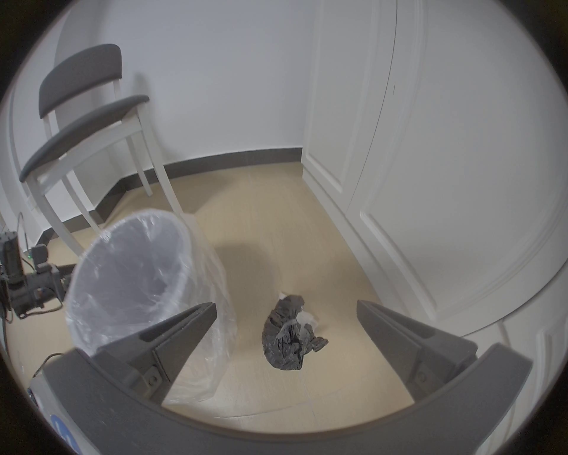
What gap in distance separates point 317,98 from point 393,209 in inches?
18.27

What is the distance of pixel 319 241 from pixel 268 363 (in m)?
0.365

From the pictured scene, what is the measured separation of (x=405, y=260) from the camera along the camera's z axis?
259 millimetres

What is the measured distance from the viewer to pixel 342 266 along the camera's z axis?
16.84 inches

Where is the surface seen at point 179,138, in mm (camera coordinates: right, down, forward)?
(-538, -460, 625)

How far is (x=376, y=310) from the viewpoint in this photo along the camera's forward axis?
0.238ft

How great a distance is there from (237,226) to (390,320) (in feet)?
1.676

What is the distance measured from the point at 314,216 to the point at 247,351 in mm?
474

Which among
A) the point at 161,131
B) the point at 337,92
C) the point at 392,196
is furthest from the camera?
the point at 161,131

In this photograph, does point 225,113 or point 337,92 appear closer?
point 337,92

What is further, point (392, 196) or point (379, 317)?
point (392, 196)

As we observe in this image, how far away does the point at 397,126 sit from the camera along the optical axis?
21.2cm

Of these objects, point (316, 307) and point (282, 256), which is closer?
point (316, 307)

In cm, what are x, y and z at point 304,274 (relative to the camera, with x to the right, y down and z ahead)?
(5.7, 12.5, 40.8)

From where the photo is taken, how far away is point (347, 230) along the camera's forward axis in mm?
466

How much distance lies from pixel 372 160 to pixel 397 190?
94 mm

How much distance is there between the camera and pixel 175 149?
2.145 feet

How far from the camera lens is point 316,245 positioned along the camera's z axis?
18.83 inches

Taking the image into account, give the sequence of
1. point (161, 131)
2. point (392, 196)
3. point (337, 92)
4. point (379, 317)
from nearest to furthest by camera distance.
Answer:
point (379, 317)
point (392, 196)
point (337, 92)
point (161, 131)

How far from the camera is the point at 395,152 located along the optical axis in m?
0.237

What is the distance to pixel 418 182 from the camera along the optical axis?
206 millimetres

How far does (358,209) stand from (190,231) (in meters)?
0.381

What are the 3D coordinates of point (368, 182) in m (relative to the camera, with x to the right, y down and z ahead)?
(0.200, -0.107, 0.327)
